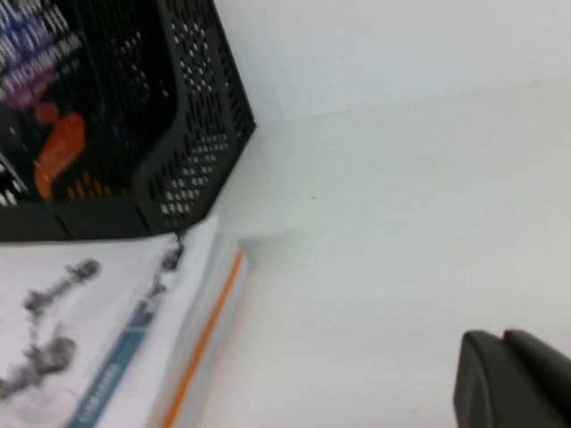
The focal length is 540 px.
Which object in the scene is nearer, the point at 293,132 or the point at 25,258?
the point at 25,258

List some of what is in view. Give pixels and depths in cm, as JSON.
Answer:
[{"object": "table", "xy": [383, 223], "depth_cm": 46.3}, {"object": "stand", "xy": [187, 151], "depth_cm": 51.5}]

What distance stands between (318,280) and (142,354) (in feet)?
0.487

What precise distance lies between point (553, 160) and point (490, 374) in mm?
429

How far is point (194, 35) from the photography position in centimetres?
54.6

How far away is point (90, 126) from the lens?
555 mm

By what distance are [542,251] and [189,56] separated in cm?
36.3

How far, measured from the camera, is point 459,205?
456 millimetres

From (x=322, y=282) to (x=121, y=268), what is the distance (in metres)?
0.161

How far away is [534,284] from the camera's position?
1.223 feet

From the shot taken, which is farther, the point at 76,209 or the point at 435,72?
the point at 435,72

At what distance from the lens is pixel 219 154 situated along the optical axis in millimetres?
577

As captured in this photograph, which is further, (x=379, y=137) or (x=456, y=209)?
(x=379, y=137)

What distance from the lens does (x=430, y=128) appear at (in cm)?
55.7

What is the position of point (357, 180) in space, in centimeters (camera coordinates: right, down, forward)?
(7.1, -4.4, 52.2)

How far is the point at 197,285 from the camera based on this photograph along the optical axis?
1.241ft

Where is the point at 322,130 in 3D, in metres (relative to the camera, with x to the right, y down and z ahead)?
(0.044, -0.109, 0.616)

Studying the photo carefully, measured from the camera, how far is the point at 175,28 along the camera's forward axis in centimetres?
51.7
